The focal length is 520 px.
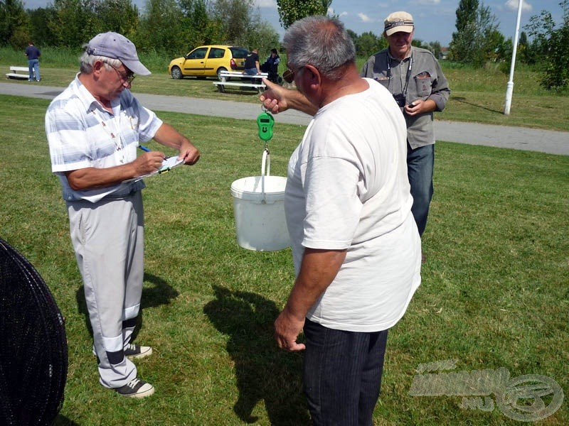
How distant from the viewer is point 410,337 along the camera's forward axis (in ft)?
12.1

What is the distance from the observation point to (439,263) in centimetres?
492

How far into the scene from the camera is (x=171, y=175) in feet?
25.6

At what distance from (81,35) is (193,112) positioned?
96.3 ft

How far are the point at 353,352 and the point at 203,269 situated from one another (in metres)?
2.80

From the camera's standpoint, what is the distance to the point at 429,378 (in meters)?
3.28

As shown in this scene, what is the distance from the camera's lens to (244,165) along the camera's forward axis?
27.5 ft

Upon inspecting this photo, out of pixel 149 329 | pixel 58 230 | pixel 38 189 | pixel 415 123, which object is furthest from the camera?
pixel 38 189

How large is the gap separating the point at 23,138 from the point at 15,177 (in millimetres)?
3161

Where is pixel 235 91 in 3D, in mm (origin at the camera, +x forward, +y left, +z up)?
(21578, 2052, 5063)

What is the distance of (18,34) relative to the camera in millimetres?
43906

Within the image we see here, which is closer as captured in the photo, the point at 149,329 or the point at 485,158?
the point at 149,329

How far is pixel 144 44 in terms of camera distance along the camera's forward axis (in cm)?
3741

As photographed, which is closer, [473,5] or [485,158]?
[485,158]

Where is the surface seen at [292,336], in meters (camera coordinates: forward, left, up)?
(2.01, -0.03, -0.48)

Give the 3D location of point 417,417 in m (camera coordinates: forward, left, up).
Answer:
(2.94, -0.76, -1.16)

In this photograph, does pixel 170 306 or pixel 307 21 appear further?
pixel 170 306

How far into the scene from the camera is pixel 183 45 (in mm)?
35812

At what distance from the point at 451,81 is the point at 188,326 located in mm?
24662

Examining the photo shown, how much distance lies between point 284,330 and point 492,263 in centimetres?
355

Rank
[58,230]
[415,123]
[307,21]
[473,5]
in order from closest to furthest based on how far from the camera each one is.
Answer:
[307,21]
[415,123]
[58,230]
[473,5]

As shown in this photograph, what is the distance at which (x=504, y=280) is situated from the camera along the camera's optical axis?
181 inches

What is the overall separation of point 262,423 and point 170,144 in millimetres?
1759
